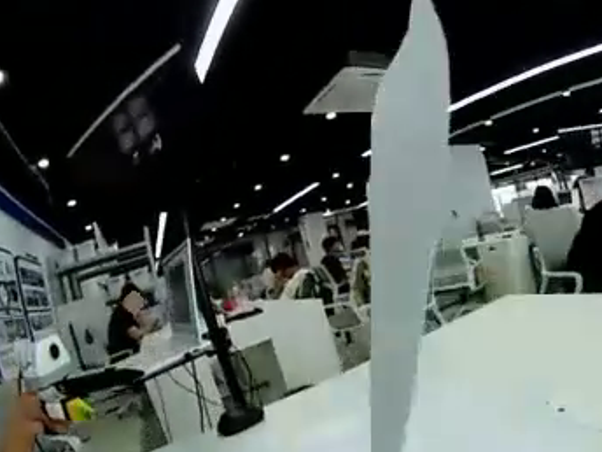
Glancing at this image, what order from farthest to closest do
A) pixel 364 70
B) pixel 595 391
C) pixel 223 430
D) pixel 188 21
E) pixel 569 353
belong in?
pixel 364 70
pixel 188 21
pixel 223 430
pixel 569 353
pixel 595 391

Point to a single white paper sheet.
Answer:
(408, 312)

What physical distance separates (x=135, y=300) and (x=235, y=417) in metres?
3.294

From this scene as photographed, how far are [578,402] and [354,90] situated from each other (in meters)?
3.378

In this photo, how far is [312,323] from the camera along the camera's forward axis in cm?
226.4

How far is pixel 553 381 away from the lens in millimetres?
421

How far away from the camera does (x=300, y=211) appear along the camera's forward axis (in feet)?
18.762

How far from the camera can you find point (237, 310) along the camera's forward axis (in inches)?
109.79

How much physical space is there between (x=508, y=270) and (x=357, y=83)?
229.9cm

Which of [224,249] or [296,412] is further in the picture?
[224,249]

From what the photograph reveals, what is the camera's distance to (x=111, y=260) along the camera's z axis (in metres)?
4.625

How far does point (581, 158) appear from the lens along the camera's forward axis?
2206 mm

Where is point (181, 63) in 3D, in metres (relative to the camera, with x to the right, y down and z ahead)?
(-0.297, -0.388, 0.785)

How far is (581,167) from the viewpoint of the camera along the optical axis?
2227 millimetres

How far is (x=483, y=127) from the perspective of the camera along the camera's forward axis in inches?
213.28

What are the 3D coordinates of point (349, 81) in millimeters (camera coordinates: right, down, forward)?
(372, -1326, 3167)

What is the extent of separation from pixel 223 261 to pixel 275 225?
3.154 feet

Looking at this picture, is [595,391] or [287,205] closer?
[595,391]
